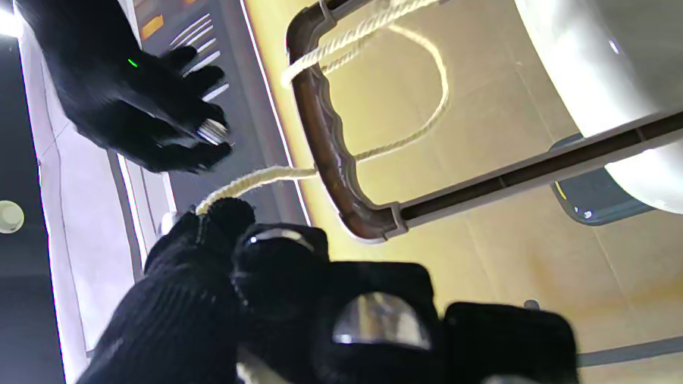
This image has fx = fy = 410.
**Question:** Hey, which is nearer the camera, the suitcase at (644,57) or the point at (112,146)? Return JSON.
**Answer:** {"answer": "suitcase at (644,57)"}

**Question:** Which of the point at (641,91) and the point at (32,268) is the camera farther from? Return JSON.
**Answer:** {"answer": "point at (32,268)"}

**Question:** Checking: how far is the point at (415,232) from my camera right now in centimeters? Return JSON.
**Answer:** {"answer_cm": 47.1}

